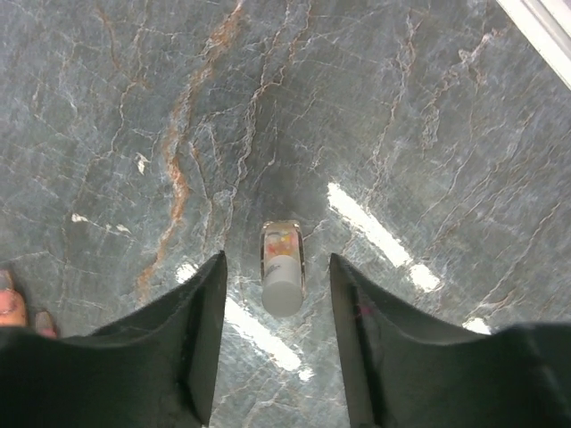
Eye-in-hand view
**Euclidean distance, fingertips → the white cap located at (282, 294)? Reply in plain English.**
From the fingertips, the distance to the white cap located at (282, 294) comes to 0.7 inches.

